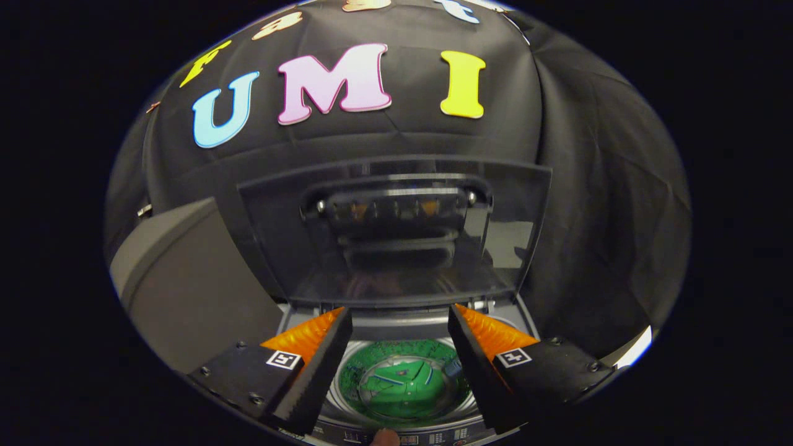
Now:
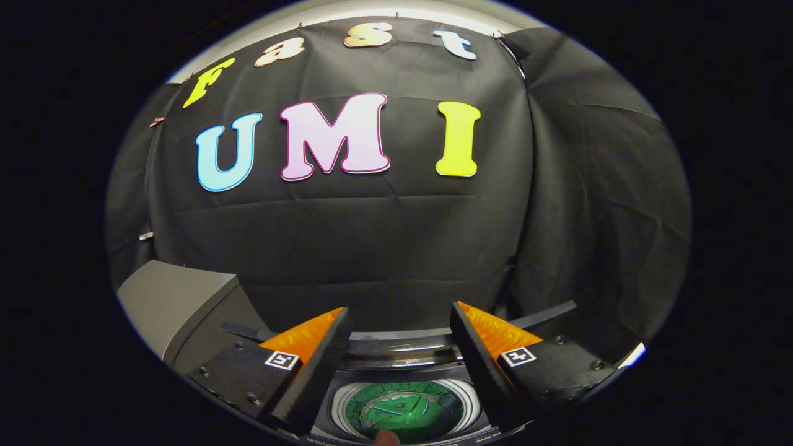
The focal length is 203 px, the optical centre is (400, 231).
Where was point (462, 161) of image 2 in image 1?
[468, 103]
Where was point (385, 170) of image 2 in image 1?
[386, 106]
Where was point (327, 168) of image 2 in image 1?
[325, 109]
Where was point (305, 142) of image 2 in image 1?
[302, 88]
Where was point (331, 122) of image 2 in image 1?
[329, 69]
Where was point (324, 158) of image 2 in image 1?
[322, 100]
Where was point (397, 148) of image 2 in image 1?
[399, 87]
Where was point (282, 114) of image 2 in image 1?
[280, 68]
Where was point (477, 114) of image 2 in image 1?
[482, 64]
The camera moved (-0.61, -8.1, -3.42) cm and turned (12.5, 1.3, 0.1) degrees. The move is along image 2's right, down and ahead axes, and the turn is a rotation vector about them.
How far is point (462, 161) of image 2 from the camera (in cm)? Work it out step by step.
Match in image 1: (468, 103)
Lens distortion: too large to triangulate
Estimated depth ≈ 63.2 cm
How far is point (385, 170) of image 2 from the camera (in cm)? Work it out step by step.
Match in image 1: (386, 106)
Lens distortion: too large to triangulate
Estimated depth ≈ 60.5 cm
